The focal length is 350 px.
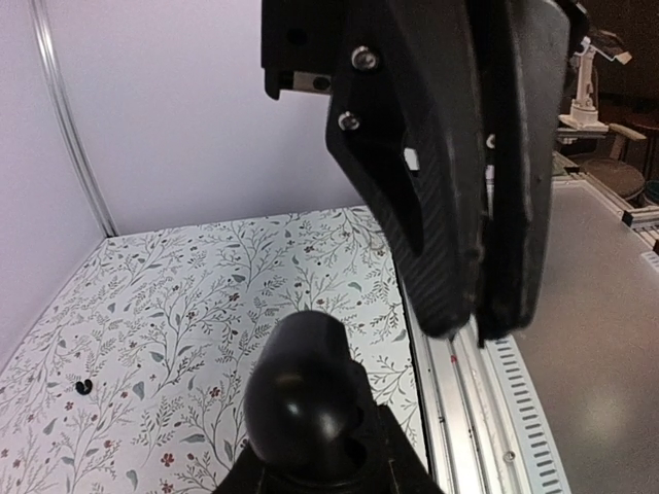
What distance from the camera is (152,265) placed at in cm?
65.9

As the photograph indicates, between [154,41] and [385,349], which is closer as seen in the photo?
[385,349]

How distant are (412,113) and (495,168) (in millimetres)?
20

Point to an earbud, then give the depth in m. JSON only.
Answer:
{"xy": [82, 387], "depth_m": 0.393}

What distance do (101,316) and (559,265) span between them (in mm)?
794

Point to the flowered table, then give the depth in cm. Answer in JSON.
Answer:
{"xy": [206, 298], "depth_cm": 54.7}

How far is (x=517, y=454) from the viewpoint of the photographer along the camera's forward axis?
266mm

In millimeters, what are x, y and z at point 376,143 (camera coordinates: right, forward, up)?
(14, 96, 28)

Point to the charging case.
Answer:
[309, 396]

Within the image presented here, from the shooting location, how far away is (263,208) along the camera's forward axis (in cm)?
81.5

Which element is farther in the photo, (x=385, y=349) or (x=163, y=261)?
(x=163, y=261)

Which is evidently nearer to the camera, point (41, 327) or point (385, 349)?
point (385, 349)

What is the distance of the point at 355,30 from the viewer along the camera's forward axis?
7.4cm

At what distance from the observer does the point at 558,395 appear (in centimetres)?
30.8

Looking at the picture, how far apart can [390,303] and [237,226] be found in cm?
39.9

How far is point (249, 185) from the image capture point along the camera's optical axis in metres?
0.784

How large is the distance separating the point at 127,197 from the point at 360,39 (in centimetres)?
90.6

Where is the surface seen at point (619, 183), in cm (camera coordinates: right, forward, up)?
(143.7, 129.4, 28.7)

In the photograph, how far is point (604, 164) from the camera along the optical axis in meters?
1.483

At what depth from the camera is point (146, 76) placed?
646 mm
